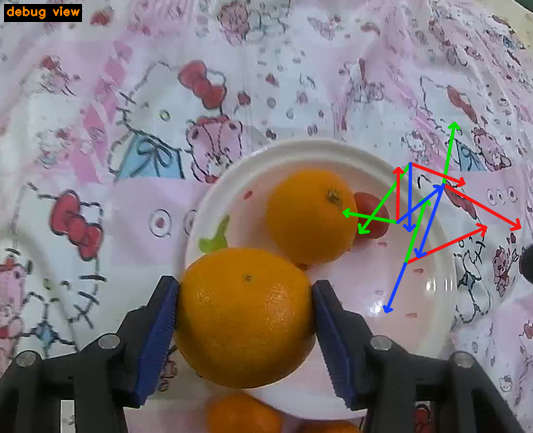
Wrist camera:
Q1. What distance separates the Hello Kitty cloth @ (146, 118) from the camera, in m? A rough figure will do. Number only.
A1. 0.21

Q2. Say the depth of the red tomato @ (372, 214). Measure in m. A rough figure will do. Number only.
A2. 0.21

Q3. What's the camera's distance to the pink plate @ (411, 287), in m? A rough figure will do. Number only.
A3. 0.21

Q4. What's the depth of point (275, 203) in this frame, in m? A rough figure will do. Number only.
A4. 0.18

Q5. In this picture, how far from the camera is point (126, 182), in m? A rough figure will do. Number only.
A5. 0.19

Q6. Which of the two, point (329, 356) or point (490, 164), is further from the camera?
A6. point (490, 164)

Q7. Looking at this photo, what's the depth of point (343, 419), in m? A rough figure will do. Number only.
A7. 0.14

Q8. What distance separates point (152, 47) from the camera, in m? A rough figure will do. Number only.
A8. 0.25

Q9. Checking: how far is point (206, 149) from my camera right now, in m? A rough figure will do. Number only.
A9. 0.22

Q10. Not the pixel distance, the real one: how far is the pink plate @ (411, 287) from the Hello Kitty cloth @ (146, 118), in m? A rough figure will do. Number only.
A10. 0.25

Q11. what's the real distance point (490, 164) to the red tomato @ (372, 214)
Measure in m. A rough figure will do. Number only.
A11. 0.21

